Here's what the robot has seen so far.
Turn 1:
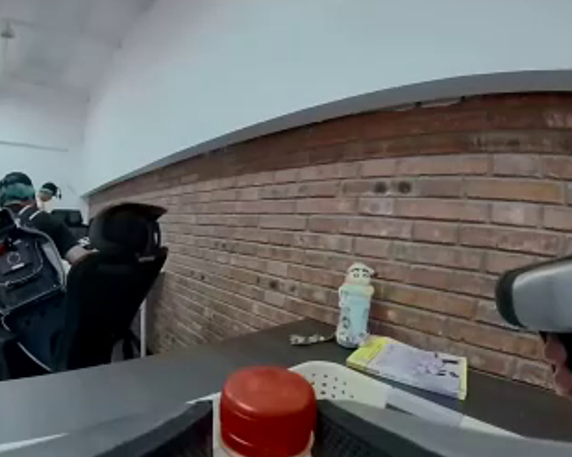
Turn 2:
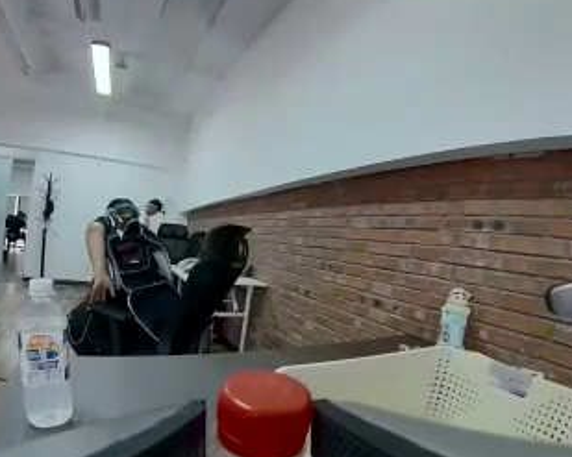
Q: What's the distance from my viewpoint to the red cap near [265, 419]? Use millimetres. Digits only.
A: 77
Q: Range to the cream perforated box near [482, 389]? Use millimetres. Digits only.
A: 357
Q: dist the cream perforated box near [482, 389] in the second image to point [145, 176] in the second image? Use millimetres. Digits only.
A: 4855
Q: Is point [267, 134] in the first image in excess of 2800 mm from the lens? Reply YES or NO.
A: NO
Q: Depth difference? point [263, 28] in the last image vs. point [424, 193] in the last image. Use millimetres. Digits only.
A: 1439
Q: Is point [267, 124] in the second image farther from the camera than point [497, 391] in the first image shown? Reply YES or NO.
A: YES
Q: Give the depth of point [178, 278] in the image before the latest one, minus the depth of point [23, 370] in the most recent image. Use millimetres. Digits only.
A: 1334
